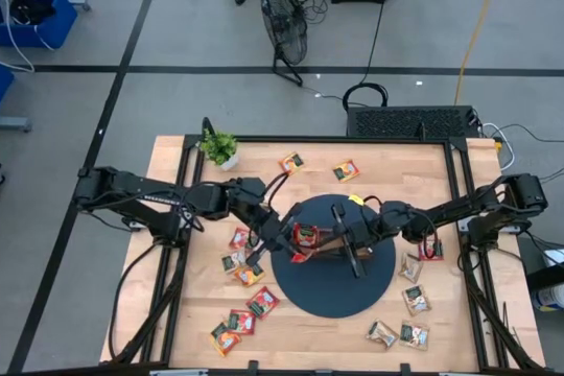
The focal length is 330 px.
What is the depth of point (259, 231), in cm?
69.1
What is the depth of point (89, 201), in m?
0.669
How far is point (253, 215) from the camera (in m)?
0.750
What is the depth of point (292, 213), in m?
0.754
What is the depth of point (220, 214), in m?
0.726
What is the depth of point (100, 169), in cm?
70.2
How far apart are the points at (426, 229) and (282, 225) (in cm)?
32.9
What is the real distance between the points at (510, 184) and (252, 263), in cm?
57.9
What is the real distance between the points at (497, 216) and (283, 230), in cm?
51.1
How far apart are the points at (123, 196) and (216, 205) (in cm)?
18.3
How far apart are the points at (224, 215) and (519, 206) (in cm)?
62.3
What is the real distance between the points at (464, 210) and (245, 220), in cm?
47.7
